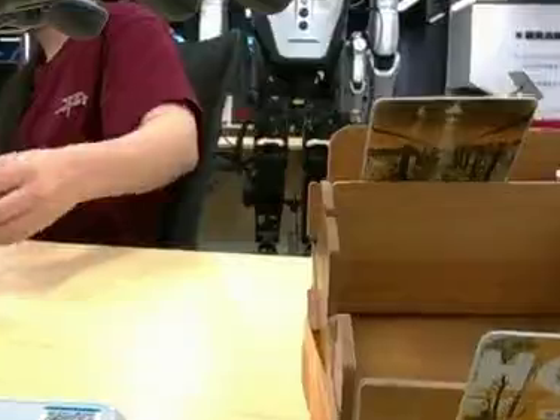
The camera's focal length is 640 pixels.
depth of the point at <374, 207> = 23.4 centimetres
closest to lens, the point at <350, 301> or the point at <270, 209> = the point at <350, 301>
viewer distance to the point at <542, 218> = 23.8 centimetres
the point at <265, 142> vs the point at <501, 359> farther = the point at <265, 142>
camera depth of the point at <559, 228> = 23.9 centimetres
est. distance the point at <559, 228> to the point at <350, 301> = 7.6 centimetres
